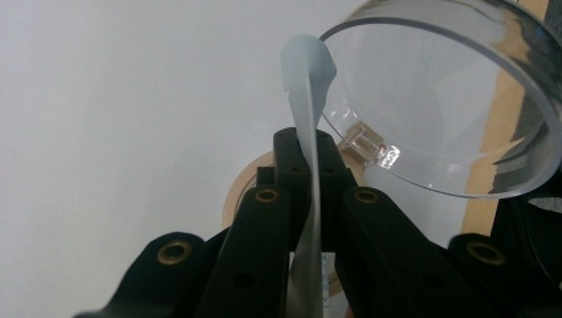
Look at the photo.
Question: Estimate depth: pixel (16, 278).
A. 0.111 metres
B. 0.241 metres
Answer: B. 0.241 metres

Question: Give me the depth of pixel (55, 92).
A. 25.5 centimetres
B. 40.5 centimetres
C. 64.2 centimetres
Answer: A. 25.5 centimetres

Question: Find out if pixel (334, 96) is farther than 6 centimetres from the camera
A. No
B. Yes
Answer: B. Yes

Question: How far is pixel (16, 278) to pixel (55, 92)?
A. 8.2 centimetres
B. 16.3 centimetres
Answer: B. 16.3 centimetres

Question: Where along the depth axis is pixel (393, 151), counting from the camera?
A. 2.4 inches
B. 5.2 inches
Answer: B. 5.2 inches

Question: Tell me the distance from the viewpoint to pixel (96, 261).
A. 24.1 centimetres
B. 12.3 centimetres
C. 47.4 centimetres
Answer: A. 24.1 centimetres

